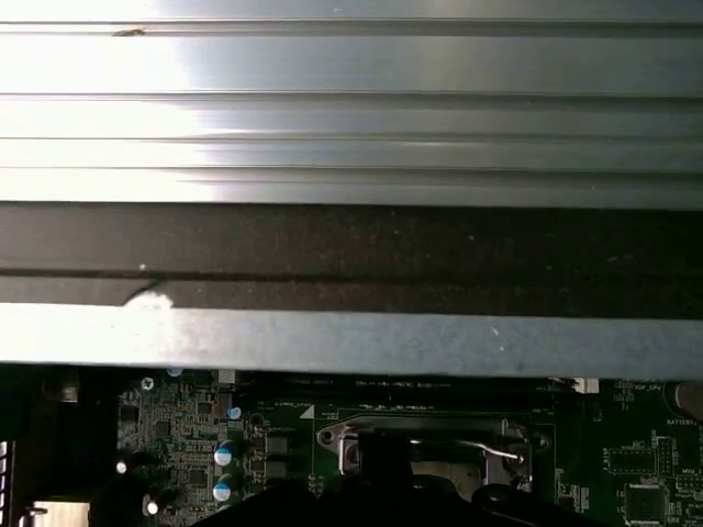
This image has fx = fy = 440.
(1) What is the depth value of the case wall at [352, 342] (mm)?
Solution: 48 mm
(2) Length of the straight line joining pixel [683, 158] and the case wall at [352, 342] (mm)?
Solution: 249 mm
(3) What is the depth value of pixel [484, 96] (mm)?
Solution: 219 mm
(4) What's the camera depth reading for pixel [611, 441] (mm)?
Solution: 190 mm
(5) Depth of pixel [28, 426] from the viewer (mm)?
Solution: 168 mm
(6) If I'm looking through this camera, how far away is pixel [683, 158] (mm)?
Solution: 219 mm
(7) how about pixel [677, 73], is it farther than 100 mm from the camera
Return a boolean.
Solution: True
